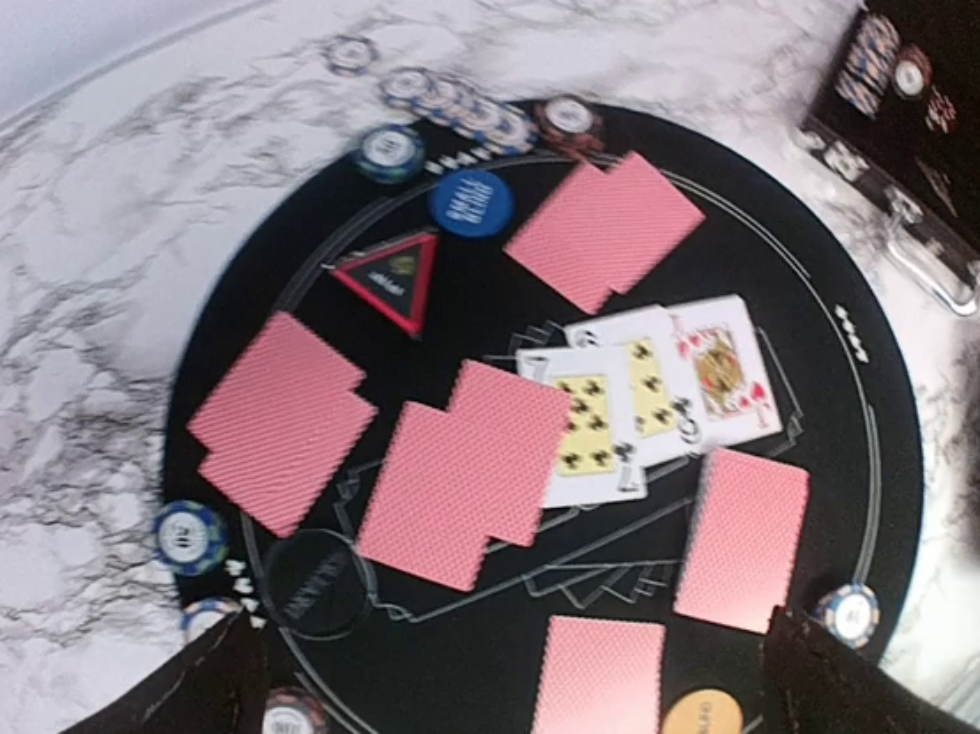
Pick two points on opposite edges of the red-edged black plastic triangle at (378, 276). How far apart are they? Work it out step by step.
Actual size ≈ 5.8 cm
Endpoints: (333, 269), (429, 285)
Size in the image = √((429 − 333)² + (285 − 269)²) = 97 px
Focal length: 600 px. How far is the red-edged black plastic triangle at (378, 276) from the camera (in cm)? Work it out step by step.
Distance from the camera = focal length × actual size / size in the image = 600 × 5.8 / 97 = 35.9 cm
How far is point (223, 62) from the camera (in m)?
0.38
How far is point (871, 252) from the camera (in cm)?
38.8
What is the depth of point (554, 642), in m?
0.29
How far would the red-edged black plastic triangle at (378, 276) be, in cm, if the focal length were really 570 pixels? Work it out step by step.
Distance from the camera = focal length × actual size / size in the image = 570 × 5.8 / 97 = 34.1 cm
